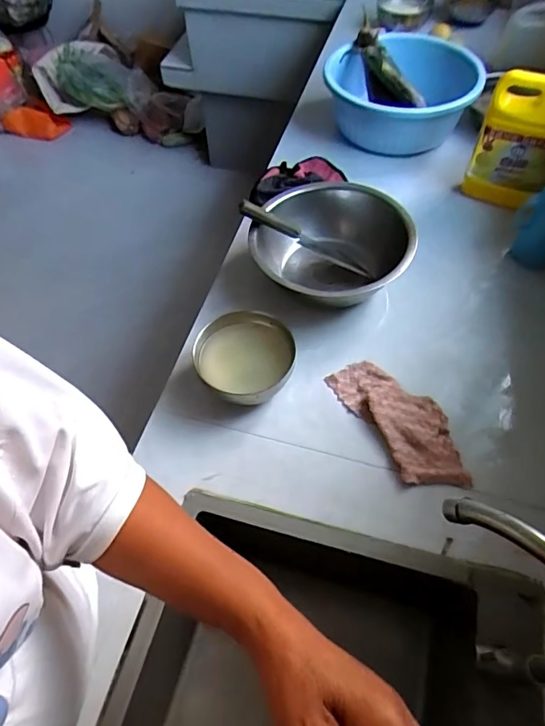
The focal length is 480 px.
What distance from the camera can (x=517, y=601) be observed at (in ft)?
1.81

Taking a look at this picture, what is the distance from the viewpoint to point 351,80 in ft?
3.42

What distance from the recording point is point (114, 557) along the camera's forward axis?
359mm

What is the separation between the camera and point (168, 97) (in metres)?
2.08

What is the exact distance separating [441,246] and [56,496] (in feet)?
2.54

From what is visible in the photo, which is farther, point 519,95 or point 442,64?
point 442,64

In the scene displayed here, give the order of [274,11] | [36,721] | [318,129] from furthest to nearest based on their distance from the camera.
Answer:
[274,11], [318,129], [36,721]

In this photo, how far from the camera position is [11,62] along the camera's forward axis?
215.7cm

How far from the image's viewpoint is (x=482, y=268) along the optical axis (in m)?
0.85

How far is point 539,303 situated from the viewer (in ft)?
2.62

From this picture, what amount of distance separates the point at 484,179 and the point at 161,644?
0.97 meters

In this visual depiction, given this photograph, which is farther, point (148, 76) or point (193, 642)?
point (148, 76)

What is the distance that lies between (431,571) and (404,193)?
0.76 metres

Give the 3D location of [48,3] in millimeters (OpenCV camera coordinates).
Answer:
(-1017, -1632, 2158)

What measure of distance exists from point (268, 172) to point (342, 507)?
2.285 ft

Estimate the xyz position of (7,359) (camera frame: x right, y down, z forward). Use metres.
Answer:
(-0.187, -0.003, 0.336)

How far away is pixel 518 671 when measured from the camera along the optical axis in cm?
50.0

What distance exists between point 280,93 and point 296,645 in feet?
6.21

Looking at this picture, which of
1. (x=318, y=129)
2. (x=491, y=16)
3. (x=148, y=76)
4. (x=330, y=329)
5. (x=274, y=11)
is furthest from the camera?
(x=148, y=76)

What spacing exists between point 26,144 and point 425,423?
2.49 meters

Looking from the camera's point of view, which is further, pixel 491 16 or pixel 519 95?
pixel 491 16

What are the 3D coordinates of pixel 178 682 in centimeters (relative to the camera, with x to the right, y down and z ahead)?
(-13.4, 45.9, 68.4)

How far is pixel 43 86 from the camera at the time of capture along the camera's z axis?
2138 mm
